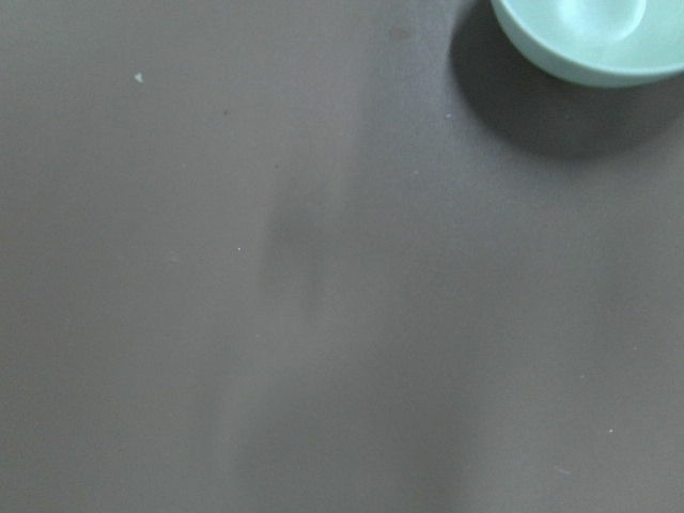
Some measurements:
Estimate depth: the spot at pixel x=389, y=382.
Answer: about 273 millimeters
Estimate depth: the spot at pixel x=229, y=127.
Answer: about 298 millimeters
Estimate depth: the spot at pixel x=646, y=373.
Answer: about 257 millimeters
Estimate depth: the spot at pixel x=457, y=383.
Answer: about 268 millimeters
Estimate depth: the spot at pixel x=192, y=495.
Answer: about 283 millimeters
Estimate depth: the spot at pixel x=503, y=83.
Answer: about 278 millimeters
